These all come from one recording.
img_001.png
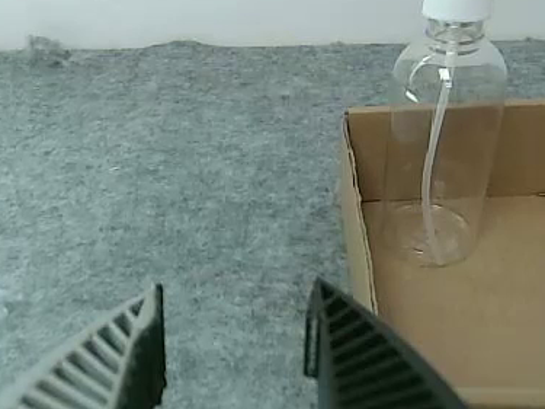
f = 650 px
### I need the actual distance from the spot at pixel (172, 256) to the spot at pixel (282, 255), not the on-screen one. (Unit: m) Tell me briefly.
0.058 metres

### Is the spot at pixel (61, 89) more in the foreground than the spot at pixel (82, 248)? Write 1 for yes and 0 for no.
0

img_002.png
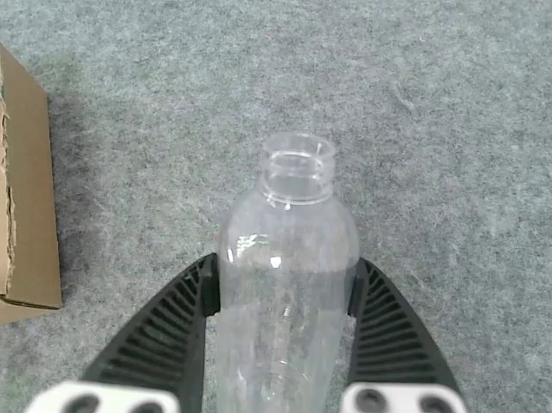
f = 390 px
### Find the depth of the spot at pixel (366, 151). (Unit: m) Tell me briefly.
0.268 metres.

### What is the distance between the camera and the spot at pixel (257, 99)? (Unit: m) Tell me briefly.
Estimated at 0.288 metres.

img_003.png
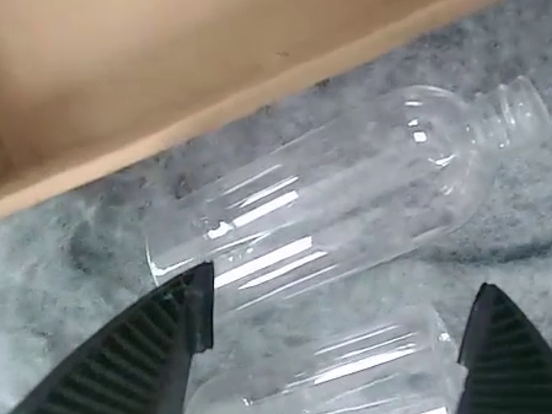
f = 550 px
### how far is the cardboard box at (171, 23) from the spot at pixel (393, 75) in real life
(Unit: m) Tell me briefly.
0.072 metres

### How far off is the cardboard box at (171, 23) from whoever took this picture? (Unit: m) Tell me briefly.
Approximately 0.174 metres.

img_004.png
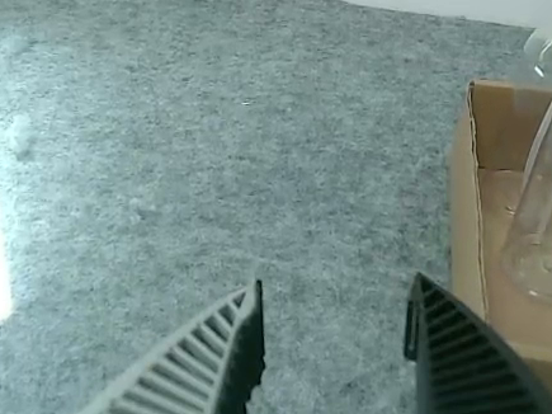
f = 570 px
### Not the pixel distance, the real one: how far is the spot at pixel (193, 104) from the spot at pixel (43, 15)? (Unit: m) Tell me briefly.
Straight line: 0.159 metres.

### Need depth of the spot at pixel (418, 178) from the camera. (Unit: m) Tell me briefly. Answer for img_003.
Depth: 0.177 metres.

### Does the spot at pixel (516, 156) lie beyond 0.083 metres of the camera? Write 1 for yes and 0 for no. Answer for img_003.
1

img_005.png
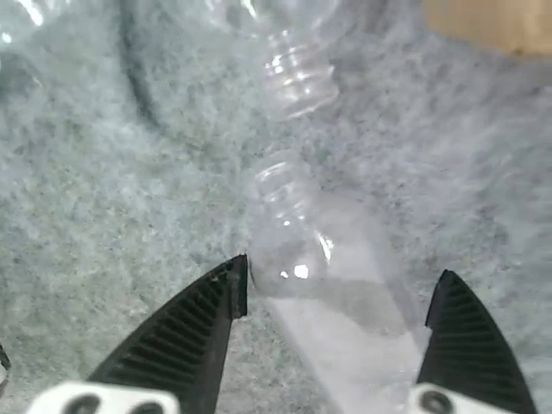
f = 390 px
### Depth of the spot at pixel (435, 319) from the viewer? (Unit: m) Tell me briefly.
About 0.101 metres.

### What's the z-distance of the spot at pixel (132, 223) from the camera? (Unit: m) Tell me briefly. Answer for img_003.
It's 0.198 metres away.

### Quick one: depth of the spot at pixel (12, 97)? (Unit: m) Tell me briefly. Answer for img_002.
About 0.234 metres from the camera.

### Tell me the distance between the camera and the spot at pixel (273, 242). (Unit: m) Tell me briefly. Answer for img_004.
0.272 metres.

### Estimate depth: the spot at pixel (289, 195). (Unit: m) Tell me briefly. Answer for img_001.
Maybe 0.386 metres.

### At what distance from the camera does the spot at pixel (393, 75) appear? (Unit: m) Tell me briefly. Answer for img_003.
About 0.169 metres from the camera.

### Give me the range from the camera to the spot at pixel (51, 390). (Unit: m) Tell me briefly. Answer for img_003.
That's 0.083 metres.

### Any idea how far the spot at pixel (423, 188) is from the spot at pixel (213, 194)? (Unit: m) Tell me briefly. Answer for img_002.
~0.139 metres

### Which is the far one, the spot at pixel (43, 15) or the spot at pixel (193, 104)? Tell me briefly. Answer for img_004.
That would be the spot at pixel (43, 15).

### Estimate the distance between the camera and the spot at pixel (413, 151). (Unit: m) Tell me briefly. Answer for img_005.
0.122 metres.

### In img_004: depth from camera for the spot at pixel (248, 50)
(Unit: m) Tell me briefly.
It's 0.393 metres away.

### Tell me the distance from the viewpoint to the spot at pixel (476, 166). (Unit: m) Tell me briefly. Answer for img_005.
0.121 metres or so.

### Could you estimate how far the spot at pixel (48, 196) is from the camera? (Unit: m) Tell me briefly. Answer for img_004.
Roughly 0.298 metres from the viewpoint.

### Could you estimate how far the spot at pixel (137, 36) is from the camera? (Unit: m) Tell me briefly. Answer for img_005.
0.115 metres from the camera.

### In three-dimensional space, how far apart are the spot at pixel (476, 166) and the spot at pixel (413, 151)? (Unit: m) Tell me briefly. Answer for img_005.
~0.020 metres

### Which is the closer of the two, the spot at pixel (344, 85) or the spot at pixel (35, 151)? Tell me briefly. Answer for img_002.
Closer: the spot at pixel (35, 151)

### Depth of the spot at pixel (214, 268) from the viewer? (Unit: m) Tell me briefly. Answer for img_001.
The spot at pixel (214, 268) sits about 0.334 metres away.

